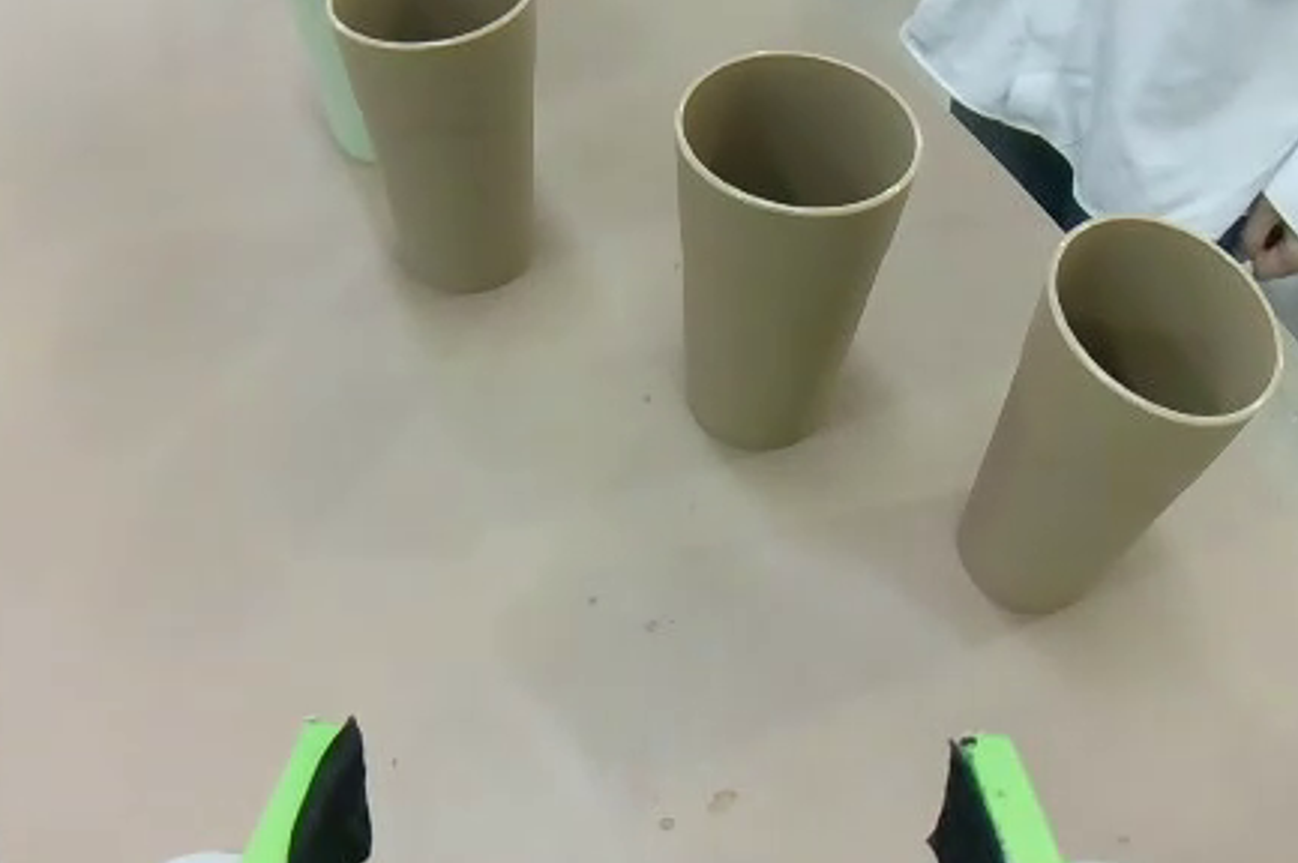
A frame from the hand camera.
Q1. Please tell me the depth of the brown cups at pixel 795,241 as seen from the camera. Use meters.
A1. Roughly 0.35 m from the viewpoint.

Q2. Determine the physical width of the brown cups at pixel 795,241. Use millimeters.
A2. Roughly 75 mm.

